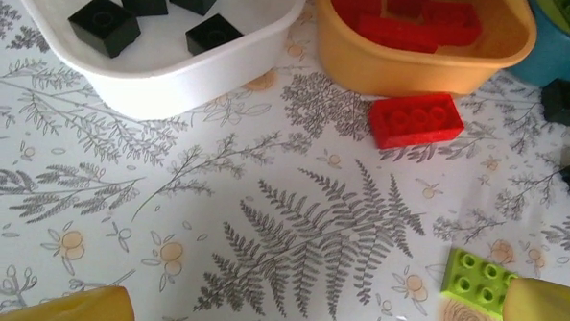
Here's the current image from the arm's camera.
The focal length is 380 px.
(1) Suppose you trimmed away the right half of the picture. Would most of the red lego near (406, 121) remain?
a. no
b. yes
Solution: a. no
(2) If a gradient fades the image to black at its top edge, which of the red lego near (406, 121) or the lime brick near (476, 282) would be dimmed more?
a. the red lego
b. the lime brick
Solution: a. the red lego
(3) If you rotated this photo by 180 degrees, would the lime brick near (476, 282) be the higher of the two, compared with the red lego near (406, 121)?
a. yes
b. no
Solution: a. yes
